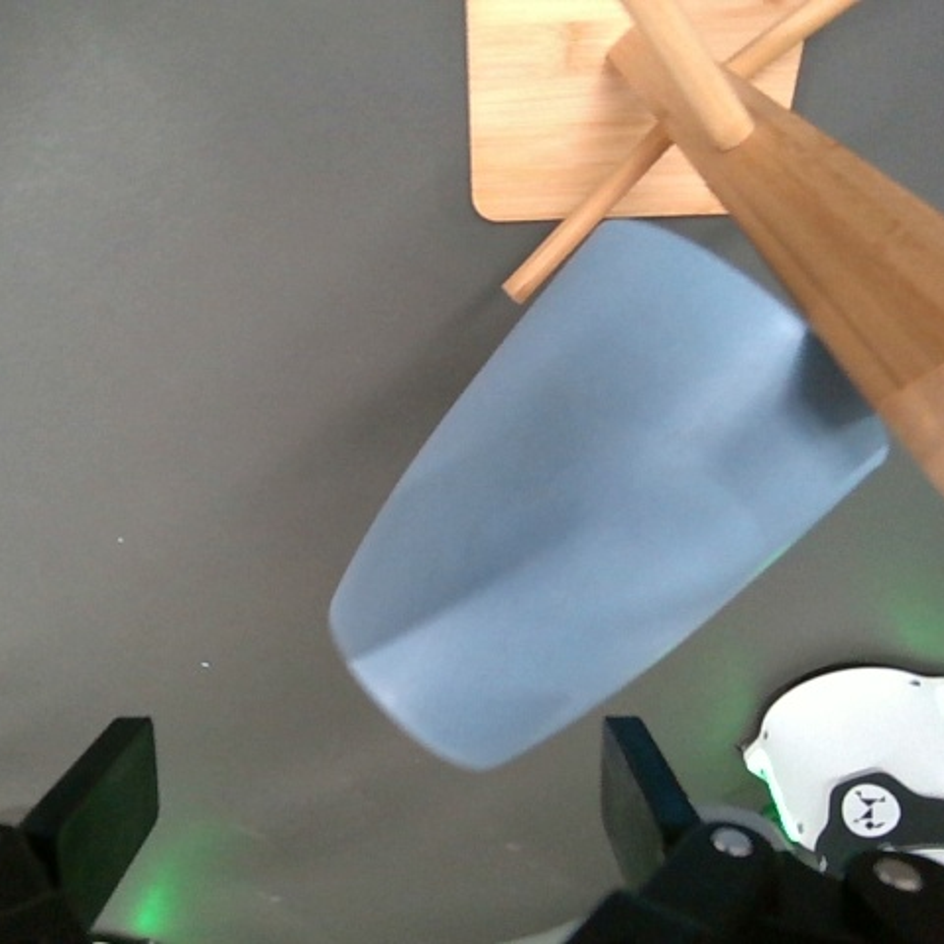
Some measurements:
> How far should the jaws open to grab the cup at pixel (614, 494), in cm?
About 6.9 cm across.
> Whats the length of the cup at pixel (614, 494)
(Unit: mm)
I'd put the cup at pixel (614, 494) at 107 mm.
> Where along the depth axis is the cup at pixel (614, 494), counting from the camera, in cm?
Roughly 13.8 cm.
